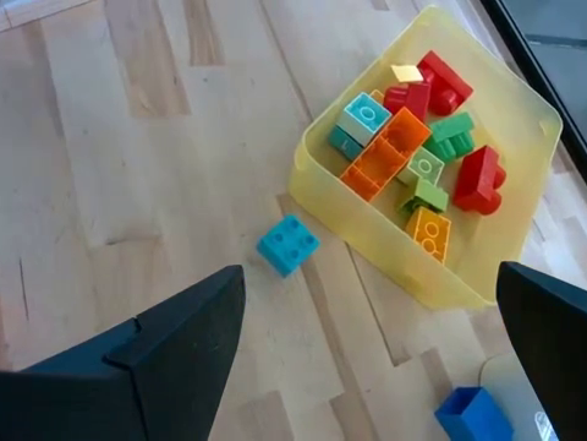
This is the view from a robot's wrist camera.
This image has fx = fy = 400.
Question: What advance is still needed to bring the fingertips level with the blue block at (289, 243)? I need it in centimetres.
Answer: Close to 16.5 centimetres.

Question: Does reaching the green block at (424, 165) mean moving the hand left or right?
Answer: For the green block at (424, 165), it's right.

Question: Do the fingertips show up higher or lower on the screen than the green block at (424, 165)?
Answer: In the frame, the fingertips appear lower than the green block at (424, 165).

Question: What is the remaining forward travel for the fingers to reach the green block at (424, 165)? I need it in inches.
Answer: 10.4 inches ahead.

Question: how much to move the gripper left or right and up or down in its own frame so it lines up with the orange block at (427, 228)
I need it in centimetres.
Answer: It's 6.1 centimetres right and 7.2 centimetres down.

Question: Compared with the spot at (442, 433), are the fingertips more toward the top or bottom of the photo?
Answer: The fingertips are nearer the top of the photo than the spot at (442, 433).

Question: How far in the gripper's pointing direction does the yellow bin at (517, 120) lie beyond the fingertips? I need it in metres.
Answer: The yellow bin at (517, 120) is 0.351 metres ahead.

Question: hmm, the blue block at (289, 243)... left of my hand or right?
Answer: My answer: left.

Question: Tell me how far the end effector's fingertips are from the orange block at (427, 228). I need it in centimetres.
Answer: 24.1 centimetres away.

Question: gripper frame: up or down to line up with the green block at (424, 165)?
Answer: Move down.

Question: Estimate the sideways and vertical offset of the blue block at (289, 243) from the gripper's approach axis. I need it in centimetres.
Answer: You'd move 4.9 centimetres left and 6.1 centimetres down.

